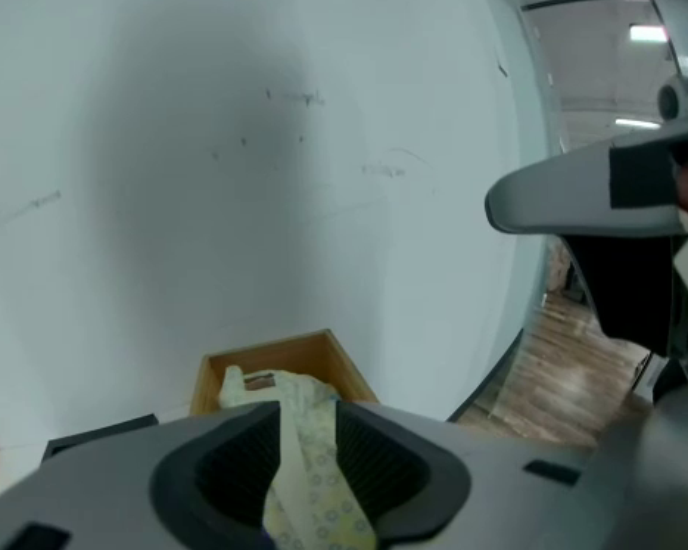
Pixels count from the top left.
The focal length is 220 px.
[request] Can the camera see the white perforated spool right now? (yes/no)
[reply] No
[request] Any box in view? (yes/no)
[reply] Yes
